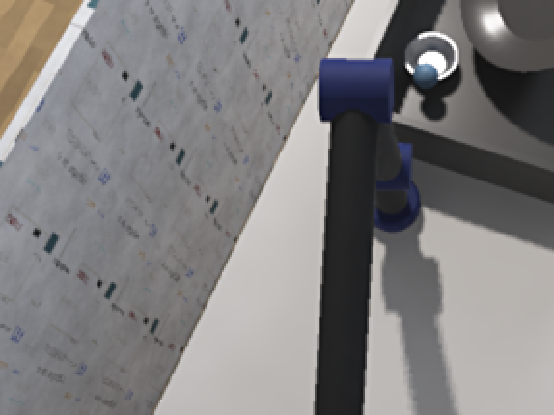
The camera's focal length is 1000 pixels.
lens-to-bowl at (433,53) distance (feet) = 5.1
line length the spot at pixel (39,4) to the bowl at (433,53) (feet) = 4.5
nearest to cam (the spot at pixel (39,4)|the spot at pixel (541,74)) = spot at pixel (541,74)
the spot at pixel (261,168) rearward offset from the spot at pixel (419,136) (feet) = 2.9
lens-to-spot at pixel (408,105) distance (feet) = 5.0
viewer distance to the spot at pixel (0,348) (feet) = 5.0
